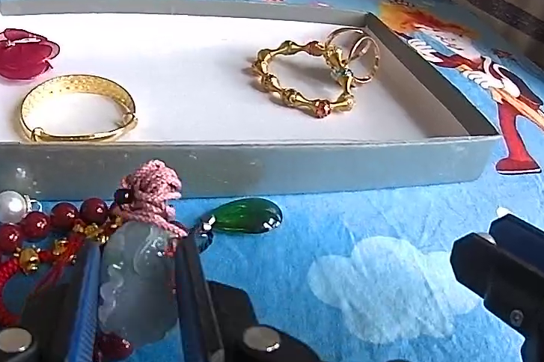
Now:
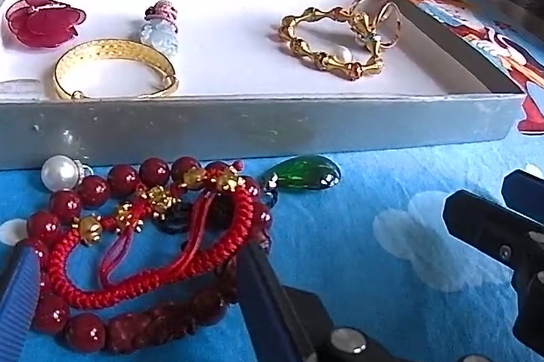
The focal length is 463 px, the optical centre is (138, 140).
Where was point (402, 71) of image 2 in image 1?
[376, 107]
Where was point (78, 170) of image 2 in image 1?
[26, 204]
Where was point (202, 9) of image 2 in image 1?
[178, 41]
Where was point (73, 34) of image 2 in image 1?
[47, 67]
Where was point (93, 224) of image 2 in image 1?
[32, 256]
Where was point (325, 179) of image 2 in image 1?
[268, 223]
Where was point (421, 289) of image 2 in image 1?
[347, 340]
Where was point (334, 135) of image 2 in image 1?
[286, 176]
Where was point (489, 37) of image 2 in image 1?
[483, 68]
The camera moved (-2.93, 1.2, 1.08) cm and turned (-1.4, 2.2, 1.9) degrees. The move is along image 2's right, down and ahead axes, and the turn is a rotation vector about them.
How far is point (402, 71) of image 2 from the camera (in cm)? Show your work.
In image 1: (376, 107)
Lens distortion: too large to triangulate
Depth: about 26.1 cm
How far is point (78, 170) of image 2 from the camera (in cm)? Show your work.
In image 1: (26, 204)
Lens distortion: small
Corrected for the turn = (26, 204) rotated by (1.4, -2.2, -1.9) degrees = (9, 197)
Shift in x = 9 - 78 = -69 px
Pixels from centre = 9 - 138 = -129 px
Depth = (focal length * move right - pixels from centre * move ahead) / shift = (463 * (-2.93) - (-129) * 1.08) / (-69) = (-1356.59 - (-139.32)) / (-69) = -1217.27 / (-69) = 17.6 cm
